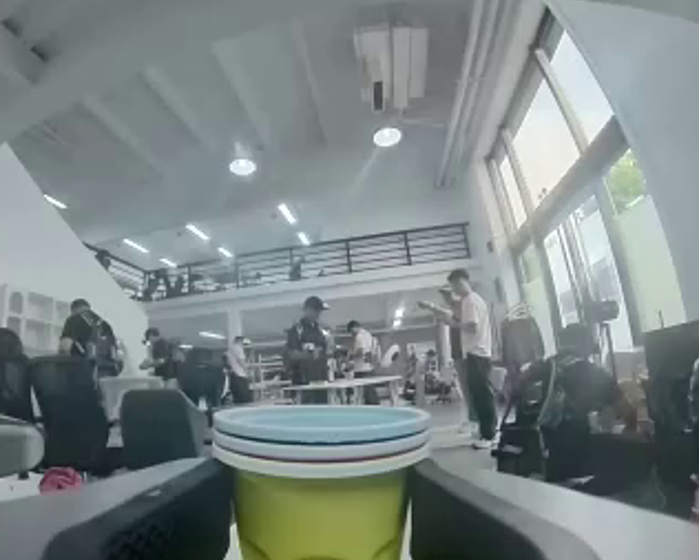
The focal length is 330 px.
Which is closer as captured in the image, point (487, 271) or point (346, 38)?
point (346, 38)

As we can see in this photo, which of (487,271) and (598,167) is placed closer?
(598,167)

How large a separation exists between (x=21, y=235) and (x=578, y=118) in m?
6.274

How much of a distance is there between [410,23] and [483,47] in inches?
43.58

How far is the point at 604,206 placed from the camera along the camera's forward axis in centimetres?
292.4

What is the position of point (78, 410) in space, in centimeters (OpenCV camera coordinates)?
(-137.3, 65.7, 131.3)

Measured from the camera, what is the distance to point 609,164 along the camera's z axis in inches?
107.56

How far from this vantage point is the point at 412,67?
454.3cm

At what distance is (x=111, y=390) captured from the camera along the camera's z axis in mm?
1755

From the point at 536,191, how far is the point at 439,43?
2.595 meters

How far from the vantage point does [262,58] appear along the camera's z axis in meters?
4.556

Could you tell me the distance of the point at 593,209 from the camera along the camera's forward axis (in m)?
3.180

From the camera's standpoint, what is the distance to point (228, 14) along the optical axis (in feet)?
4.142

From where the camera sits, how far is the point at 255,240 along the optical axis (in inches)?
284.16

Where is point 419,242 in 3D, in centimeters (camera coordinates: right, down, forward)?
(141.3, -76.6, 668.0)

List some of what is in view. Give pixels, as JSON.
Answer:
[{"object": "yellow-green cup", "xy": [328, 554]}]

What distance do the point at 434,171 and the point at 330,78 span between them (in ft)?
9.659

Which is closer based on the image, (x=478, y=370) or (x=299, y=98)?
(x=478, y=370)
